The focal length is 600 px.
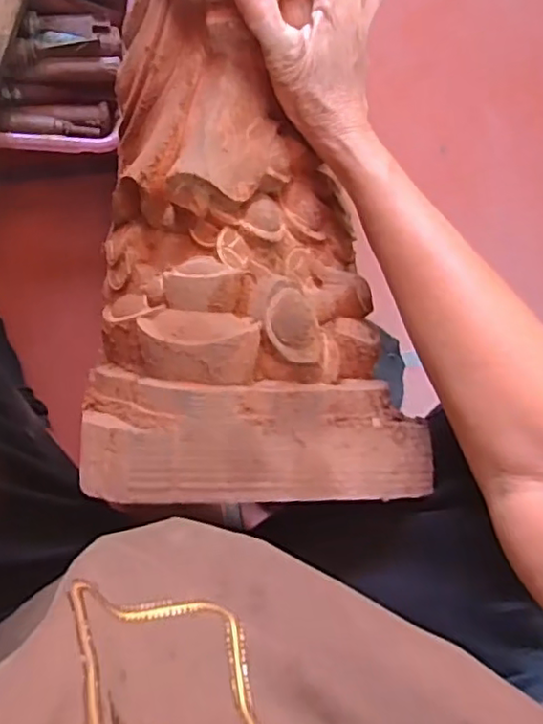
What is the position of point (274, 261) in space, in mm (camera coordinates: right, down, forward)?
(0, -70, 401)

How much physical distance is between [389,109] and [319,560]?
478 mm

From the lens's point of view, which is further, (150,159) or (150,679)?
(150,159)

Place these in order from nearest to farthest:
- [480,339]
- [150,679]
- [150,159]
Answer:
[150,679] → [480,339] → [150,159]

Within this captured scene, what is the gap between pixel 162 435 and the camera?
0.37 meters

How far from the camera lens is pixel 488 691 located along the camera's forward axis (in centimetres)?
28.8

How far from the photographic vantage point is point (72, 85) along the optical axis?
523mm

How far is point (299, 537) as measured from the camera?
61.0 centimetres

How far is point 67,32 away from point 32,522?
0.42 m

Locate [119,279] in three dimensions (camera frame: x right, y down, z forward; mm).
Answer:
(-113, -62, 429)

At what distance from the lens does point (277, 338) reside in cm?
38.3

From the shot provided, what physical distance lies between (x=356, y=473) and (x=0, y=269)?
17.89 inches

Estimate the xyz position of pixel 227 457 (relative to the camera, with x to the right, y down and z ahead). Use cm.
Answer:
(-3.0, 5.1, 38.1)

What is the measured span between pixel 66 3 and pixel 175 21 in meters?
0.19

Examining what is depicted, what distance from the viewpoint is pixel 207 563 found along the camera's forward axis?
33.8 centimetres

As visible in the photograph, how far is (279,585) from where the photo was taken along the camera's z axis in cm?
33.5

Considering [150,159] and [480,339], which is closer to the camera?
[480,339]

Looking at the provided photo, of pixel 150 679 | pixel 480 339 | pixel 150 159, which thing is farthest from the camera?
pixel 150 159

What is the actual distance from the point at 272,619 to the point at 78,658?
12.3 cm

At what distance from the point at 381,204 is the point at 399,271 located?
0.04 m

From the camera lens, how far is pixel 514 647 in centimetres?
41.4

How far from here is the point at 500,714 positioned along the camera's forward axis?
0.881 ft
